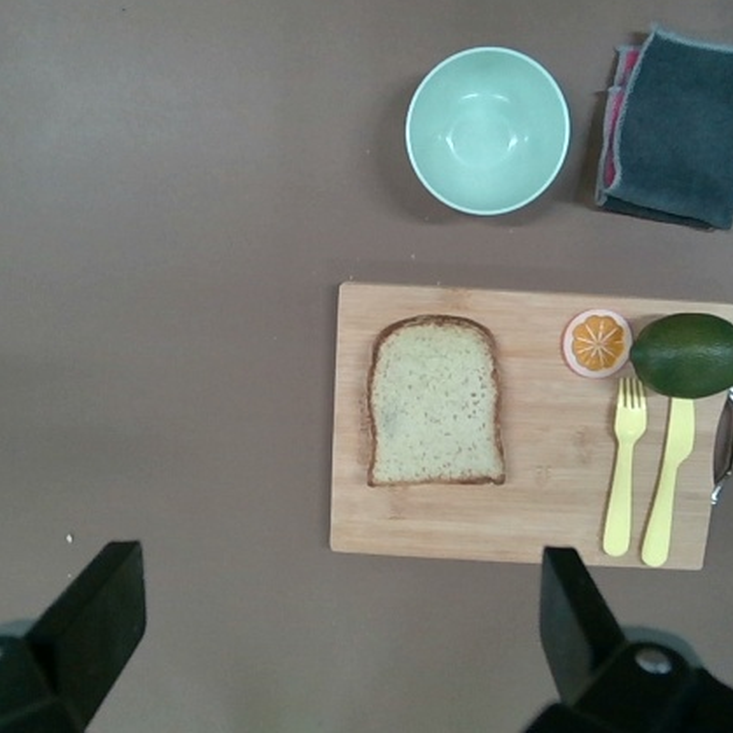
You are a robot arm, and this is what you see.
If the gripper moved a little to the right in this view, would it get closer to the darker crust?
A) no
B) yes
B) yes
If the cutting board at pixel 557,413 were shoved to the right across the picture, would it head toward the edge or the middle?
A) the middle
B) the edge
B) the edge
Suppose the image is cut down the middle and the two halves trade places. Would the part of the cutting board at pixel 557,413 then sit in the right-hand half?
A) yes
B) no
B) no
